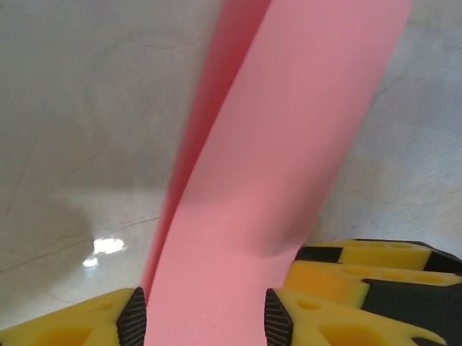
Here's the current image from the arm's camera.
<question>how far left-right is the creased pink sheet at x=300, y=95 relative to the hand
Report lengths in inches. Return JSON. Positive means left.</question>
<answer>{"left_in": -1.5}</answer>
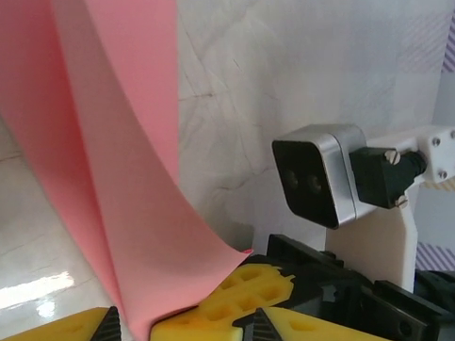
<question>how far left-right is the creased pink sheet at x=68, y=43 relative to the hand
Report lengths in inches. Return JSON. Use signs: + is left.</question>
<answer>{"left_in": 1.4}</answer>
